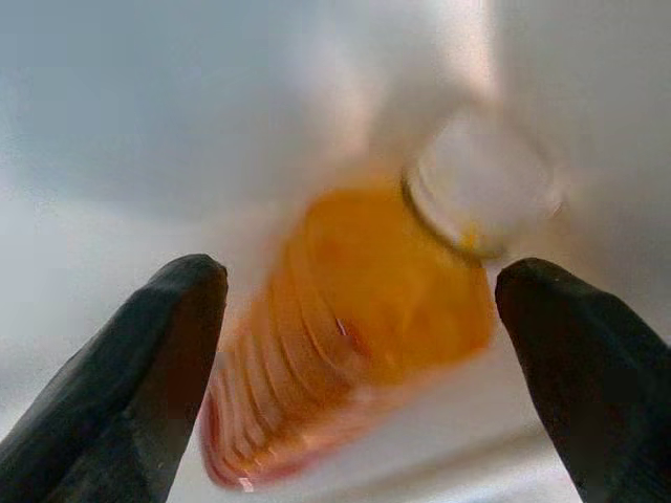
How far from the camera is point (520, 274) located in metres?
0.092

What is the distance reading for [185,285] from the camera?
0.076 meters

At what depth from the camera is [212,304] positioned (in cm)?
9.0

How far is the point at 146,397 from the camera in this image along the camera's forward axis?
0.198 feet

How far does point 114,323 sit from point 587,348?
7.7 centimetres

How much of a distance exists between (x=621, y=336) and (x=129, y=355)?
0.244 ft

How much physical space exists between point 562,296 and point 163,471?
7.5cm

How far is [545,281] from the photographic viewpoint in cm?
8.3

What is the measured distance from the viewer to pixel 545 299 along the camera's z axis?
8.1 centimetres

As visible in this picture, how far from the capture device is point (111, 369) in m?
0.059

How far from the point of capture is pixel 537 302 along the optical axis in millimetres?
84

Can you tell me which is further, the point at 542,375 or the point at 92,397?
the point at 542,375

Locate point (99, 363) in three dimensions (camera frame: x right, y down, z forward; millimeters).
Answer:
(-34, 17, 61)

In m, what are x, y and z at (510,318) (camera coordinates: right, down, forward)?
(0.040, 0.016, 0.095)
